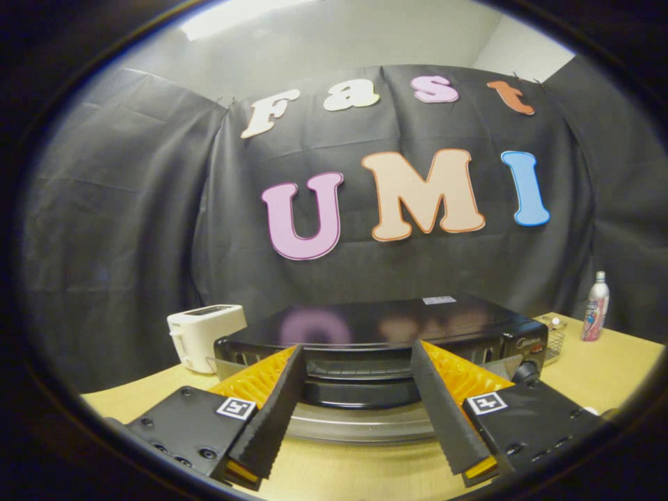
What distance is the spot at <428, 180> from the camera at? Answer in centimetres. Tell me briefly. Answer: Roughly 62.3 cm.
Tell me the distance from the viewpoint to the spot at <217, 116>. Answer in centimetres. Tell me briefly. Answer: About 93.0 cm.
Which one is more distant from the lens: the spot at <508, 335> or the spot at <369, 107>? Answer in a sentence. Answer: It would be the spot at <369, 107>.
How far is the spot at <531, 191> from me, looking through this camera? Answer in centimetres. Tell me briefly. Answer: Somewhere near 52.6 cm.
